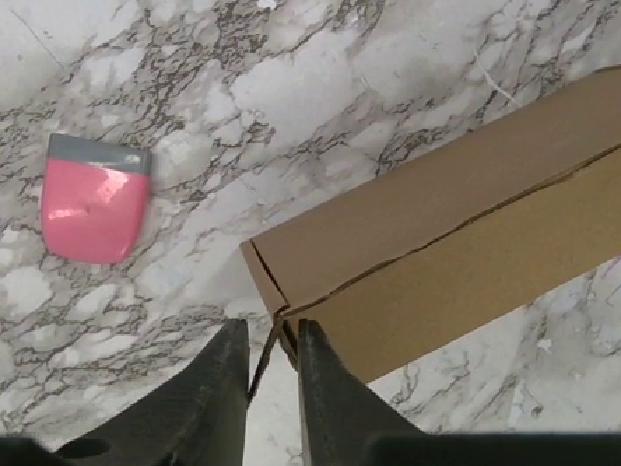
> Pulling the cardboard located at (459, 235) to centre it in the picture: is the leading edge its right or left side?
left
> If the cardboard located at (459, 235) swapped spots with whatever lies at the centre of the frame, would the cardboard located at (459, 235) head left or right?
left
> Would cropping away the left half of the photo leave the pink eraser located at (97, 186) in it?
no
